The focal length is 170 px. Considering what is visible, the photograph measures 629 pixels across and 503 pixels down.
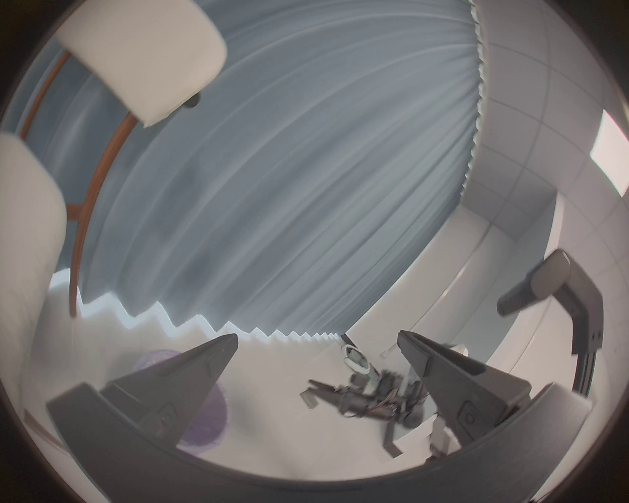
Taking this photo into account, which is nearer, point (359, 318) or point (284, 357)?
point (284, 357)

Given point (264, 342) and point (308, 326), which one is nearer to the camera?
point (264, 342)

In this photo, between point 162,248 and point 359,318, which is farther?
point 359,318

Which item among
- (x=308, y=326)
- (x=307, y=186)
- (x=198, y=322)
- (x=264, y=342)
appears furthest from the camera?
(x=308, y=326)

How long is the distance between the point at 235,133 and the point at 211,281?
1.770 ft

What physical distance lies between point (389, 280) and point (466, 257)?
120.9cm

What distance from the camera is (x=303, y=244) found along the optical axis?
2.486 ft

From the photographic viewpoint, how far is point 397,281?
6.856 feet

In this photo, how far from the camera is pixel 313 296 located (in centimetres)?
109.7

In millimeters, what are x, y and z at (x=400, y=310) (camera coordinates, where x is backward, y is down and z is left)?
(-1956, 745, -1098)

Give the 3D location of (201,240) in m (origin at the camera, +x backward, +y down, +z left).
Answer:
(-0.505, -0.041, 0.377)

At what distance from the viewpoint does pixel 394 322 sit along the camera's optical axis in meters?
1.940

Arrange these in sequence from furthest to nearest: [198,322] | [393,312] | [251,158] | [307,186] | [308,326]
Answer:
[393,312] > [308,326] > [198,322] > [307,186] > [251,158]

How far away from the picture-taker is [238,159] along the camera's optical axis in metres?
0.400

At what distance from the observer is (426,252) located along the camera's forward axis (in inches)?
80.81

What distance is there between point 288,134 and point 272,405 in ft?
3.668

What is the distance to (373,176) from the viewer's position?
0.738 metres

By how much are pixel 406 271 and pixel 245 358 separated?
2.077m

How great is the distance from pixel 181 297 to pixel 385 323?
2.139 m

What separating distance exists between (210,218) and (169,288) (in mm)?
323

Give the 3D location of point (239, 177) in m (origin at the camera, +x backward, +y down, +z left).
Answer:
(-0.451, -0.221, 0.219)

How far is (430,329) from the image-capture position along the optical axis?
67.27 inches

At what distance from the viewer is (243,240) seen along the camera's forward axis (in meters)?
0.603
